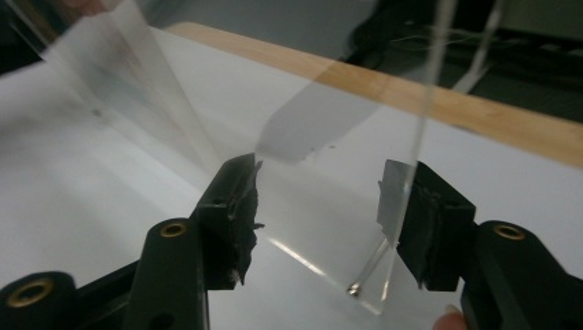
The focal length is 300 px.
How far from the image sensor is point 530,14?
48.90 inches

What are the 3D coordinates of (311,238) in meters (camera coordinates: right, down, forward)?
(0.014, 0.050, 0.201)

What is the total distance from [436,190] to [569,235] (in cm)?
17.9

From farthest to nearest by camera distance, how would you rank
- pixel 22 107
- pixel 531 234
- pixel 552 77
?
pixel 552 77 > pixel 22 107 > pixel 531 234

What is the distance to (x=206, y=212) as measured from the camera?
0.235ft

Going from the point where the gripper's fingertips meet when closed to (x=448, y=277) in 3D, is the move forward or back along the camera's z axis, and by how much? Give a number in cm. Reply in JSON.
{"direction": "back", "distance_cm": 3.8}

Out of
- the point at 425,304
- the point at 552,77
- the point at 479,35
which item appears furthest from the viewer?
the point at 479,35

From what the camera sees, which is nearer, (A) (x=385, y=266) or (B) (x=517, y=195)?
(A) (x=385, y=266)

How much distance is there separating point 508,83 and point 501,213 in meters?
1.589

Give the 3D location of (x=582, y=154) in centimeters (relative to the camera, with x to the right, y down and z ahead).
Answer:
(25.2, -0.9, 25.7)

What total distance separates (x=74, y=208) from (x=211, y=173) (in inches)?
4.31

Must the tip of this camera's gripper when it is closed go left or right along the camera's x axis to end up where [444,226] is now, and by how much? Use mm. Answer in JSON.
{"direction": "right", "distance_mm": 27}

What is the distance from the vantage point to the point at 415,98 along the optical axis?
336 millimetres

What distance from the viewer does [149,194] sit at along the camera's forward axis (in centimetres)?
24.1

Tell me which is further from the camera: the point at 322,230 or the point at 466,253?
the point at 322,230

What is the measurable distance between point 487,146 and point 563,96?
5.041 ft

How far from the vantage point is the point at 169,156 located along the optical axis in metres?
0.273

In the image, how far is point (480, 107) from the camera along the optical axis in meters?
0.317

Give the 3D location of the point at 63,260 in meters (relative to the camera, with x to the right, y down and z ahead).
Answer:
(-0.156, 0.066, 0.204)

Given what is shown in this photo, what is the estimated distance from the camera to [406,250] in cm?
8.4

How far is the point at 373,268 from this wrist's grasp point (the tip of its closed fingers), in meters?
0.099

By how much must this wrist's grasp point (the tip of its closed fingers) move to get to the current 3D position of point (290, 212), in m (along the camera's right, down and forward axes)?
(-0.009, 0.028, 0.105)

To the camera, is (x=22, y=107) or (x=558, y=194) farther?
(x=22, y=107)

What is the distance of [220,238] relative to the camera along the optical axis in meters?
0.073

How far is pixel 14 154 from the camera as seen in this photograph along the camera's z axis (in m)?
0.295

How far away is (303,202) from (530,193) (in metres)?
0.162

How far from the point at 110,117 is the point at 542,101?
166.9 centimetres
